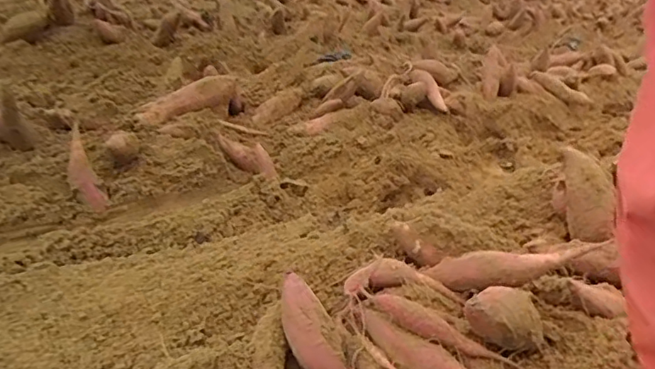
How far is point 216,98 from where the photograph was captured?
1.386 meters

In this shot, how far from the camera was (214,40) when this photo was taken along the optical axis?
2.148 metres

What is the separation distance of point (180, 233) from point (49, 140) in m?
0.379

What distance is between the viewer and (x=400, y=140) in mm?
1545

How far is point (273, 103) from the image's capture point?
157.3cm

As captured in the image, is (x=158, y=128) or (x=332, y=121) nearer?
(x=158, y=128)

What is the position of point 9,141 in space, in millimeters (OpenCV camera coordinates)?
(-647, -87, 1111)

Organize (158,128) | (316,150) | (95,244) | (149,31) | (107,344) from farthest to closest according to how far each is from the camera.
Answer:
(149,31) → (316,150) → (158,128) → (95,244) → (107,344)

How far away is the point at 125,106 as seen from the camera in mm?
1285

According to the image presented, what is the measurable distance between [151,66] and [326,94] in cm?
67.7

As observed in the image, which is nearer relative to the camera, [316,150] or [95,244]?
[95,244]

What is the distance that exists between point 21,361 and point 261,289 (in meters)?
0.307

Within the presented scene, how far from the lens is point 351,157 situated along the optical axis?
4.733 ft

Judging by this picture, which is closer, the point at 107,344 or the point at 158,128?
the point at 107,344

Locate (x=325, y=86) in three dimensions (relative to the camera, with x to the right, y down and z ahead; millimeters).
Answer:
(-5, -293, 1640)

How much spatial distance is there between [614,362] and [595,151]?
0.890 metres

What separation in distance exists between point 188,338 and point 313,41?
192.8cm

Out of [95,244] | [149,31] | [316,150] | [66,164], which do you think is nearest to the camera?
[95,244]

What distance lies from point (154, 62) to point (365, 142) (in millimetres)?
880

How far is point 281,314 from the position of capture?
69.1 cm

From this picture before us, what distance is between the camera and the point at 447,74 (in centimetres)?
193.1

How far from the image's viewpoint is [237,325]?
2.440ft

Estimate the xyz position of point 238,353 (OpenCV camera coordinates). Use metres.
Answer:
(-0.105, 0.200, 0.647)
